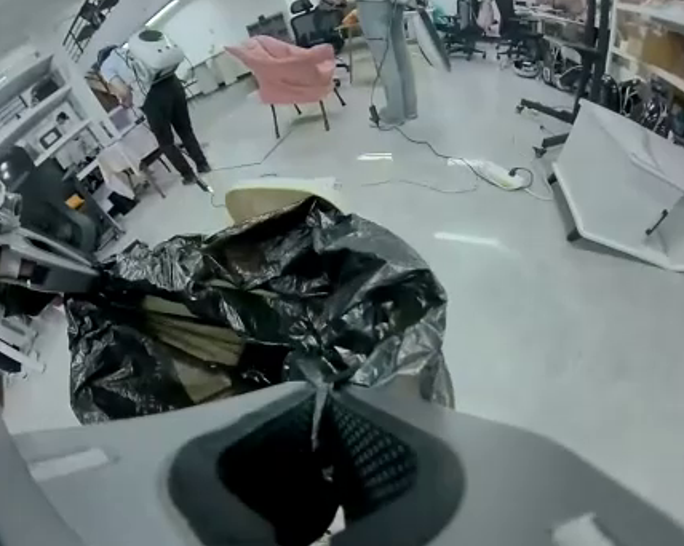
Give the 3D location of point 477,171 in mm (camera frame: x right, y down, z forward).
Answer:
(712, -522, 1131)

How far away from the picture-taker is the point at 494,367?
0.634 metres

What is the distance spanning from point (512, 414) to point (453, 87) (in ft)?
9.026

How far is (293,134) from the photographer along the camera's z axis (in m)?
1.909

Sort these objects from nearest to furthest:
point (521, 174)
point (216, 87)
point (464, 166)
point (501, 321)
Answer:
point (501, 321) → point (521, 174) → point (464, 166) → point (216, 87)

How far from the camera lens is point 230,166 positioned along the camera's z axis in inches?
71.53

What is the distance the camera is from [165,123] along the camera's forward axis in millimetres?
1365

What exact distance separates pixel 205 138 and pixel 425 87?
2.759m

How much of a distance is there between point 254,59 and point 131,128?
121.5 centimetres

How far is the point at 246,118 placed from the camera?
2.648 metres

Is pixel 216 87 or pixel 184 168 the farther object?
pixel 216 87

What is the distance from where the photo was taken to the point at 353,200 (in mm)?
1185

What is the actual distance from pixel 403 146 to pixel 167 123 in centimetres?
175.0

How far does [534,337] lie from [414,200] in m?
0.752

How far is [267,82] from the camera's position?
1531mm

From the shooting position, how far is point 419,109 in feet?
5.677

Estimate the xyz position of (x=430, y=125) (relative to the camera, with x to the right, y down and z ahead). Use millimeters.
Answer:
(648, -1045, 1522)

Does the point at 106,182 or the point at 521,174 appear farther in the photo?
the point at 106,182

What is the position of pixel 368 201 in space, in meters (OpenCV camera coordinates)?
(0.132, -0.348, 1.154)

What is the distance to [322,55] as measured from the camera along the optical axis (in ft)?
5.341

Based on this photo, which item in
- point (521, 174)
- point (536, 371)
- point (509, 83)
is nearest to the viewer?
point (536, 371)

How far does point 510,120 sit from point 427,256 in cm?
146.7

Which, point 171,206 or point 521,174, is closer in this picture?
point 521,174
